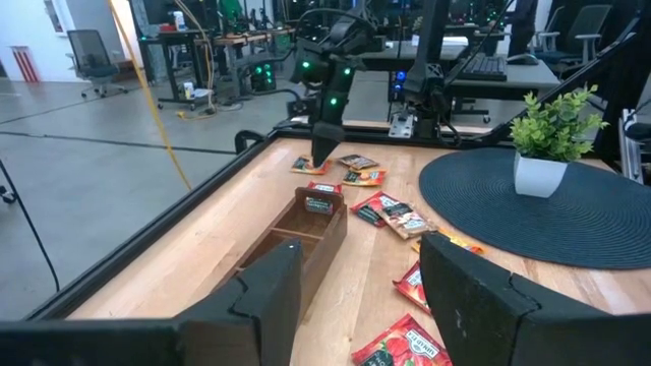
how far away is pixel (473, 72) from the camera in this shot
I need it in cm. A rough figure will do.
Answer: 110
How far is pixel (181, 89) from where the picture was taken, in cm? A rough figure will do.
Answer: 419
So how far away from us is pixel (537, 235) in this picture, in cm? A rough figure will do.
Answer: 45
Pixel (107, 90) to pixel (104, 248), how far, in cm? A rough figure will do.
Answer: 442
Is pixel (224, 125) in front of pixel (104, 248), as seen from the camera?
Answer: No.
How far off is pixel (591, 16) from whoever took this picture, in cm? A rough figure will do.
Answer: 369
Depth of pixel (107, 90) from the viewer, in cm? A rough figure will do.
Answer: 508
